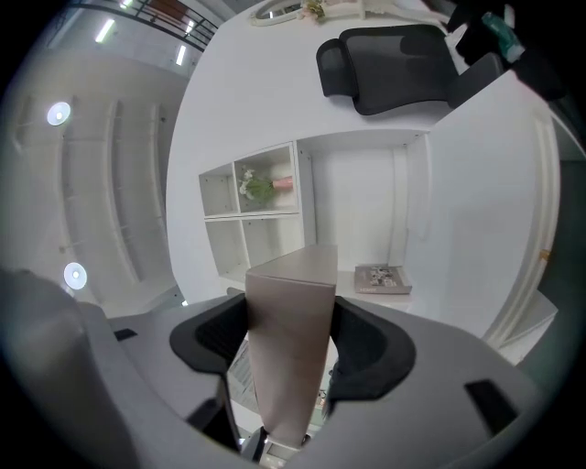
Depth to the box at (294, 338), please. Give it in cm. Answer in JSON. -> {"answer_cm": 8}
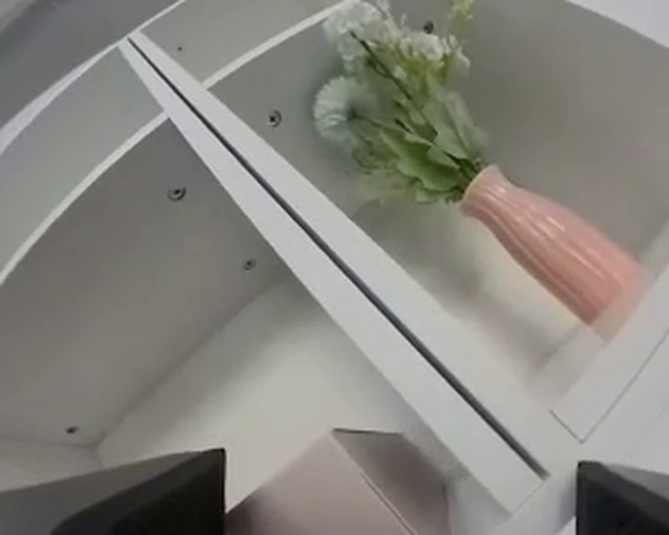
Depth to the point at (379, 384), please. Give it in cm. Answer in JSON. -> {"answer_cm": 35}
